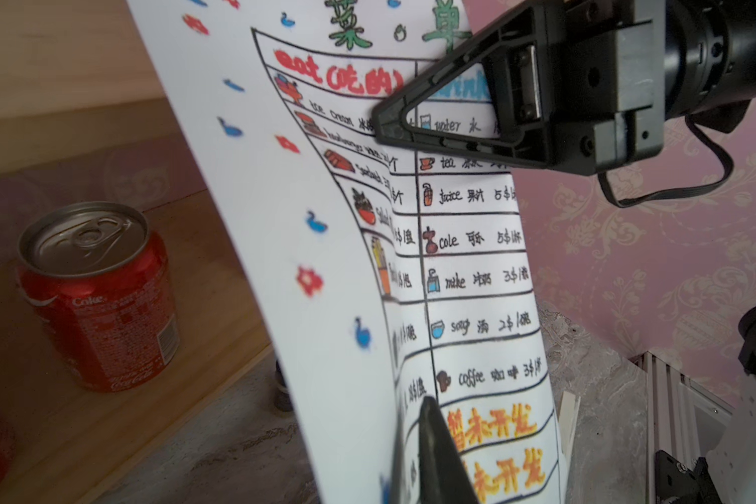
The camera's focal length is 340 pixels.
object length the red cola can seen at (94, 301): 11.9 cm
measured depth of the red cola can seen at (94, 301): 17.6 cm
